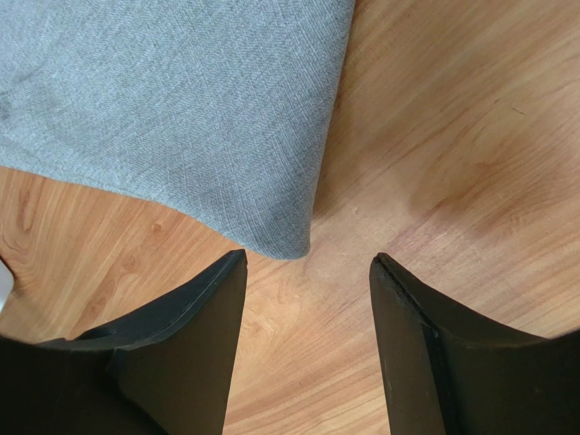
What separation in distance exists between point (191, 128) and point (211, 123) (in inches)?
0.58

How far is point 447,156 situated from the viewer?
151mm

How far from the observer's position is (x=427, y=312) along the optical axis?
8.5cm

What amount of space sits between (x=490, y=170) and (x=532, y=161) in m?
0.014

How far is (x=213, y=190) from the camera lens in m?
0.214

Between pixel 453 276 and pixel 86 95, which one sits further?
pixel 86 95

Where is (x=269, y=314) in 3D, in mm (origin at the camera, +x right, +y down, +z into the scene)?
(-12, 58, 234)

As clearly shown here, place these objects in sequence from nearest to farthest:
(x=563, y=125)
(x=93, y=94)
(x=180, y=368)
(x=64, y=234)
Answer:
(x=180, y=368) < (x=563, y=125) < (x=93, y=94) < (x=64, y=234)

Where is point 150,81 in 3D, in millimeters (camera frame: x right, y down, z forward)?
(-74, -72, 210)

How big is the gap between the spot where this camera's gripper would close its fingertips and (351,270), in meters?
0.052

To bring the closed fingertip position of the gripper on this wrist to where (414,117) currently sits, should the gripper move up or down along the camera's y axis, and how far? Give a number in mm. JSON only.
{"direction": "up", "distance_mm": 56}

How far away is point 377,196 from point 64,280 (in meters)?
0.297

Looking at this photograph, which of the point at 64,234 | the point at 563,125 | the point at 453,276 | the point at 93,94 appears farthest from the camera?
the point at 64,234

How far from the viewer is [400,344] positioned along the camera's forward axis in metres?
0.098

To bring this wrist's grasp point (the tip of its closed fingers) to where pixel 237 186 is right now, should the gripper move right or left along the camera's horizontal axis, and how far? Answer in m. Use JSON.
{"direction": "left", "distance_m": 0.034}

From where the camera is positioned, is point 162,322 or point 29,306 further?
point 29,306

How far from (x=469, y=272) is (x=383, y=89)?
0.085m

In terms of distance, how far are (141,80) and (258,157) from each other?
0.270 ft

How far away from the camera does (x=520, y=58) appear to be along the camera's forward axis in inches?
5.01

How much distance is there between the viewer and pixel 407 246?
174 millimetres

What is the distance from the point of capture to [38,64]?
0.250 metres

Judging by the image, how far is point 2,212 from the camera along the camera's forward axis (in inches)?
13.80

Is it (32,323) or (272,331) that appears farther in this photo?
(32,323)

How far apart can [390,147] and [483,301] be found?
79 millimetres

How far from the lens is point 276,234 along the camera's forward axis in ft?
0.640

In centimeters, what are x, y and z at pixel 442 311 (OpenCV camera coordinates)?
(3.4, 2.1, 8.6)

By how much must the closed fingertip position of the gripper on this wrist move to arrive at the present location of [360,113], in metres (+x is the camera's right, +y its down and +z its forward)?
(0.023, -0.060, 0.012)
